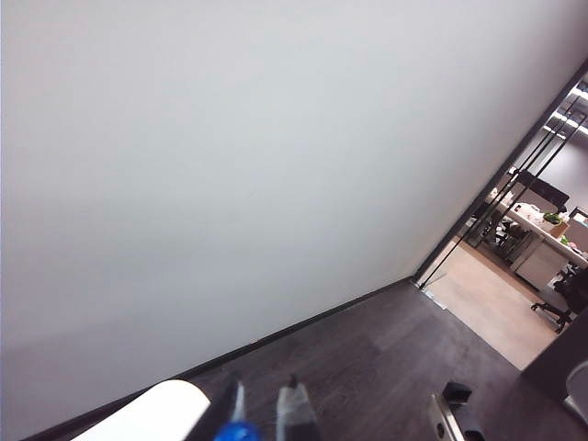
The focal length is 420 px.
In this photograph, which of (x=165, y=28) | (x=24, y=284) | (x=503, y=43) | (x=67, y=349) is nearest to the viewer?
(x=165, y=28)

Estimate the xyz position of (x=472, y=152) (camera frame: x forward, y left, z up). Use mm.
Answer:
(2038, -832, 339)

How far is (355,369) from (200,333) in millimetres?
982

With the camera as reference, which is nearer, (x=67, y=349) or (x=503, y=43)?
(x=67, y=349)

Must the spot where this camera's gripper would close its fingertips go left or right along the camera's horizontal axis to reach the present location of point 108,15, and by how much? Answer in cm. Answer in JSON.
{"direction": "left", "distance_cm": 22.7}

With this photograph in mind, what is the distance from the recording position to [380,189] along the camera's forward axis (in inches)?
61.03

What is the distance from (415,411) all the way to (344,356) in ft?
1.35

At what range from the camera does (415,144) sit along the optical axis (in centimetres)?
148.9

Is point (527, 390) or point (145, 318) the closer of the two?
point (145, 318)

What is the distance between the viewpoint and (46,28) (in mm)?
474

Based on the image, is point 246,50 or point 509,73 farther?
point 509,73

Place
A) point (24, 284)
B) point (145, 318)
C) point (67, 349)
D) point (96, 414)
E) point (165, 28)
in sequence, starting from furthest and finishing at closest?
point (96, 414), point (145, 318), point (67, 349), point (24, 284), point (165, 28)

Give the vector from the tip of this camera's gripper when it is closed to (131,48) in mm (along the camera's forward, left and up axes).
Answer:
(468, 219, 271)

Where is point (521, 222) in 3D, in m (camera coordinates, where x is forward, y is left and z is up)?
(5.110, -2.676, -0.015)

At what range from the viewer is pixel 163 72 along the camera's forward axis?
0.62m

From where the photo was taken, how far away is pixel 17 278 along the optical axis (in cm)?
68.0

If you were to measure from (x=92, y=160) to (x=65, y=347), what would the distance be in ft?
1.57

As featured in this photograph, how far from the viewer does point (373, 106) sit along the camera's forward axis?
112.4 centimetres

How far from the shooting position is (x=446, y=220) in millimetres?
2707

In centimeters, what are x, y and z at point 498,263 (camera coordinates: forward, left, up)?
(530.3, -248.8, -52.7)

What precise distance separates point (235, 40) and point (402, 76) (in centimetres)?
59.7

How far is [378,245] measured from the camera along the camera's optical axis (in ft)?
6.63

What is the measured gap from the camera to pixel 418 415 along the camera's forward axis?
198.5cm

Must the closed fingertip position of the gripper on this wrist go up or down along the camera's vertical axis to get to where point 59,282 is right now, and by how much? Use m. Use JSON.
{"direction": "down", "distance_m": 0.071}

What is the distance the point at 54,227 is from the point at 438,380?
223.1cm

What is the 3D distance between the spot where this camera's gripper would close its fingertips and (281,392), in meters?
1.69

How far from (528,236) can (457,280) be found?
5.749 ft
